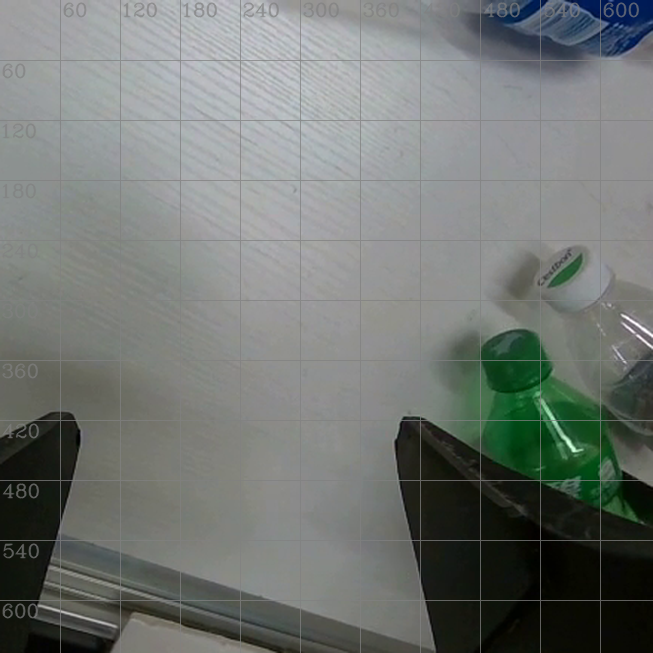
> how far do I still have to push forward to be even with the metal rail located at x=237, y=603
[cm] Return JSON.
{"value_cm": 2.6}
